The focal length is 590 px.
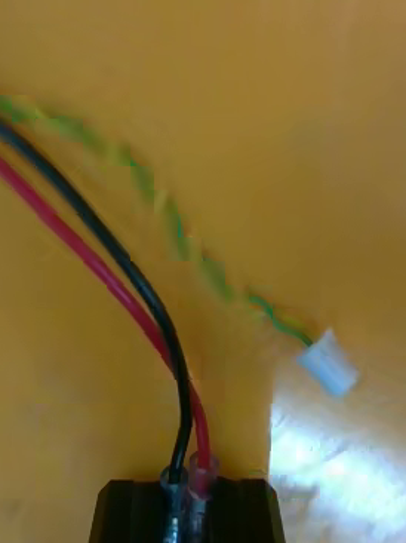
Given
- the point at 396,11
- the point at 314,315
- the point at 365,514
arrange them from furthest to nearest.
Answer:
the point at 365,514, the point at 314,315, the point at 396,11

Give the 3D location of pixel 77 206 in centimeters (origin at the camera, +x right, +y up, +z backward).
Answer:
(-1.9, 1.0, -8.7)

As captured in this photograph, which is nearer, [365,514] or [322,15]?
[322,15]

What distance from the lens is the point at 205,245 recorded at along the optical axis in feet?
0.29

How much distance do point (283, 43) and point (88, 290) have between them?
0.05 m

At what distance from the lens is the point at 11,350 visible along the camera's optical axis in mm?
100

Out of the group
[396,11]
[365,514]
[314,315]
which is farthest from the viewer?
[365,514]

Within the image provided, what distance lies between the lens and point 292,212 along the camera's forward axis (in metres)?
0.09

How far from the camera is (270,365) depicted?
0.10m

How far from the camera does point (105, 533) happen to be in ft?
0.31

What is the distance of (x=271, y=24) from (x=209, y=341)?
5.0 cm

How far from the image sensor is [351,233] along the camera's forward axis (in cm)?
8.7

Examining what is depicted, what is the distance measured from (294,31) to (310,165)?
19 millimetres

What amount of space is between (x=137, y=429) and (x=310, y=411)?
0.03 meters

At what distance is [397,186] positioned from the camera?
8.4 centimetres

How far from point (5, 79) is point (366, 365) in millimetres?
72

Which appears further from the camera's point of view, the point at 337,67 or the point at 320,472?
the point at 320,472

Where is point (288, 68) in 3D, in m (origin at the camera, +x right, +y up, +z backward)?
(0.011, 0.027, -0.076)

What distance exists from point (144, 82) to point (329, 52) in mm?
25

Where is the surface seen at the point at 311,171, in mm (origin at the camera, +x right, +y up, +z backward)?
(16, 14, -83)

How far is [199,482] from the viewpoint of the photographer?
10.5 centimetres

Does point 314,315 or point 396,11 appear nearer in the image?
point 396,11

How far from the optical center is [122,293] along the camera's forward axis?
0.09 m
